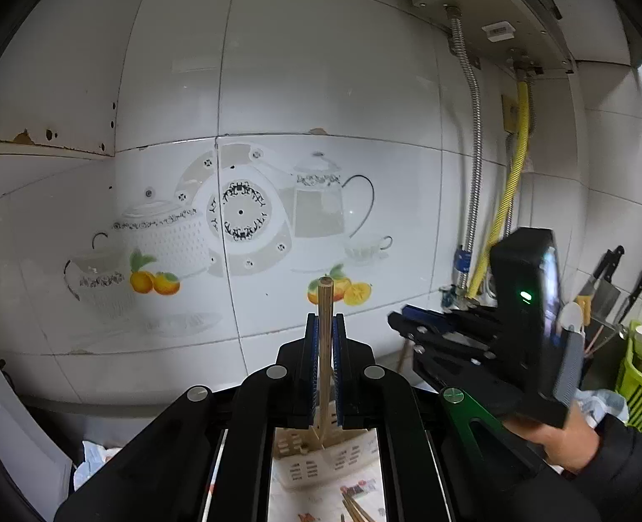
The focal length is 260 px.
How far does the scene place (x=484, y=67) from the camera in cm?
33.7

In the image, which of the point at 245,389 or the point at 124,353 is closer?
the point at 245,389

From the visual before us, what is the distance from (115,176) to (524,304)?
1.184 feet

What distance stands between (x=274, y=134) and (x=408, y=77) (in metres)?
0.226

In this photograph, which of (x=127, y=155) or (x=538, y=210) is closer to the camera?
(x=127, y=155)

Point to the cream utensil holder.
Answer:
(323, 462)

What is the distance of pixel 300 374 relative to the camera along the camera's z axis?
0.082 meters

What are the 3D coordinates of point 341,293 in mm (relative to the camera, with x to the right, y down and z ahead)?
(29, 46, 359)

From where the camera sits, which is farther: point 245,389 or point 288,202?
point 288,202

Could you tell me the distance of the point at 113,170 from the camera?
0.654 ft

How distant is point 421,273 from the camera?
0.411 m

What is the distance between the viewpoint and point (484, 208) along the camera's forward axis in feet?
1.415

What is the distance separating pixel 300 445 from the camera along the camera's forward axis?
9.66 inches

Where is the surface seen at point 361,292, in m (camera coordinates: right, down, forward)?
(0.058, 0.046, 0.372)

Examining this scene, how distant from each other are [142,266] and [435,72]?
1.660 ft

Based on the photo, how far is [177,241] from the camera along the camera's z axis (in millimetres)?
255

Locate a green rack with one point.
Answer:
(636, 387)

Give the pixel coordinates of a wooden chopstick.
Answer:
(324, 316)

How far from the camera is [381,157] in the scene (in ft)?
1.042

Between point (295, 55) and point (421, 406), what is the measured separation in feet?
1.118
